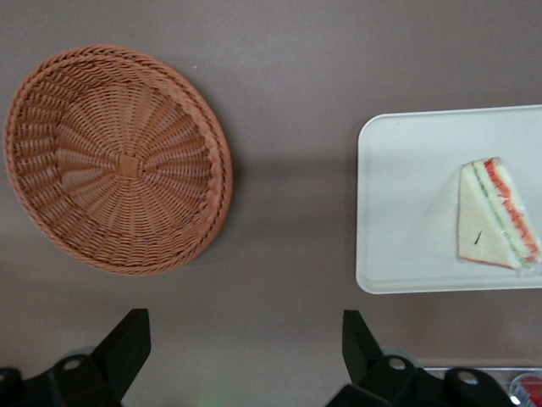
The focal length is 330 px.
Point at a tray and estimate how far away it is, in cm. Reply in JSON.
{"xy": [399, 253], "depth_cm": 49.2}
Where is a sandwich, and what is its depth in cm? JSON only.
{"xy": [495, 217], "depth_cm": 40.1}
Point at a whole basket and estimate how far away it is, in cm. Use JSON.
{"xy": [118, 162], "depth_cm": 45.3}
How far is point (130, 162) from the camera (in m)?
0.45
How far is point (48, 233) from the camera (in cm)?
44.6
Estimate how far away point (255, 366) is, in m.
0.57
